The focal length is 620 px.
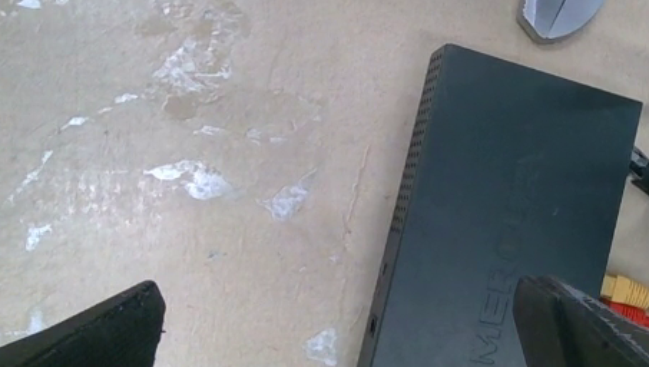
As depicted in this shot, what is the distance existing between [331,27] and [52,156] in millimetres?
134

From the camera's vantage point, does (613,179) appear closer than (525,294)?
No

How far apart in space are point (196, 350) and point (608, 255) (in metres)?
0.193

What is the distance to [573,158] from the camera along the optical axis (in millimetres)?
273

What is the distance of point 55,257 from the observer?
0.274 m

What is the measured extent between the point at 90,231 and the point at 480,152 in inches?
6.82

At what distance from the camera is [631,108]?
275 mm

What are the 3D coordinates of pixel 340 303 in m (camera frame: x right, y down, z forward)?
(0.008, 0.056, 0.288)

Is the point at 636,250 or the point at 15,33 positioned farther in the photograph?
the point at 636,250

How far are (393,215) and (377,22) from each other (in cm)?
9.1

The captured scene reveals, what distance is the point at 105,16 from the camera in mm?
275

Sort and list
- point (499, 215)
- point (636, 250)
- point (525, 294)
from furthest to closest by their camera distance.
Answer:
point (636, 250), point (499, 215), point (525, 294)

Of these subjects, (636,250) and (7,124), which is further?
(636,250)

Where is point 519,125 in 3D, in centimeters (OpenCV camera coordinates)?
(8.8, -2.6, 27.0)

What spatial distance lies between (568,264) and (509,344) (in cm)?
4.6

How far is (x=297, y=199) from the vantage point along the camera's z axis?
285 mm

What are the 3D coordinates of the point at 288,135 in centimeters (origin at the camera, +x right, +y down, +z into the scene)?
(-1.6, -2.2, 28.4)

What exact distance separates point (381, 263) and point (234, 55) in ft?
0.380

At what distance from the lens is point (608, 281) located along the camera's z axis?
0.937ft

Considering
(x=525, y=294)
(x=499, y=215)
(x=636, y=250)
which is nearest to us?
(x=525, y=294)

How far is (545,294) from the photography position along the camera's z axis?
128 millimetres

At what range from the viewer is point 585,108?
27.3cm

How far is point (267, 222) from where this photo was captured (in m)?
0.284
